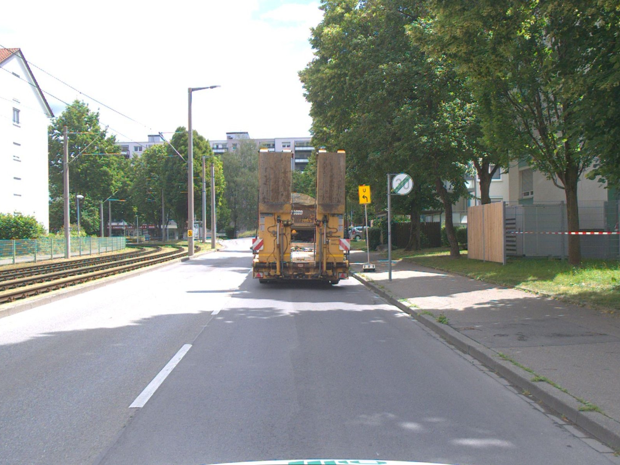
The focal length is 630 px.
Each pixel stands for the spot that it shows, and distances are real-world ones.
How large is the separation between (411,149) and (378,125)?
8.11 ft

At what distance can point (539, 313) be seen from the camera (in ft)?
34.4

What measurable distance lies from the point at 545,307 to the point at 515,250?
11266 millimetres

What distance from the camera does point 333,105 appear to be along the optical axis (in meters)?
32.6

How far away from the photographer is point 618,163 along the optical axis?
9.70m

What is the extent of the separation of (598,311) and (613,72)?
3.71 m

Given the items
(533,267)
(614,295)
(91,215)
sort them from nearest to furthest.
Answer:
(614,295)
(533,267)
(91,215)

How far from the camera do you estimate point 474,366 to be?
7109mm

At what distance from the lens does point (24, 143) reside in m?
52.5

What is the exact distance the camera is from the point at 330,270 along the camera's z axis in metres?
16.2

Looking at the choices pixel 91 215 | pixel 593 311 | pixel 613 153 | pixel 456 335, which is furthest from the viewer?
pixel 91 215

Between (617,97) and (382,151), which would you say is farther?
(382,151)

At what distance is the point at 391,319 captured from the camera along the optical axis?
11041mm

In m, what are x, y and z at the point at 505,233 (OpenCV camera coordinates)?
(7.16, 0.02, 22.99)

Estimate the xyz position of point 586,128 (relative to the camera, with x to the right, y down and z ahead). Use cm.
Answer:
(409, -147, 928)

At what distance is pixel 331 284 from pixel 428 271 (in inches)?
174

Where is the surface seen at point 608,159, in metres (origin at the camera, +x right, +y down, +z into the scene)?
(4.89, -1.13, 10.28)

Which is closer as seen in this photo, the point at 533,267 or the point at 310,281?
the point at 533,267

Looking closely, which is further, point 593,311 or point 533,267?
point 533,267

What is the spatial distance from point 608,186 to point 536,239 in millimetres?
11860

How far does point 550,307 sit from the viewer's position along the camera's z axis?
36.6ft

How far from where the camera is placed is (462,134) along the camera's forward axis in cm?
2301

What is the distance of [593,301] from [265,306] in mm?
6157
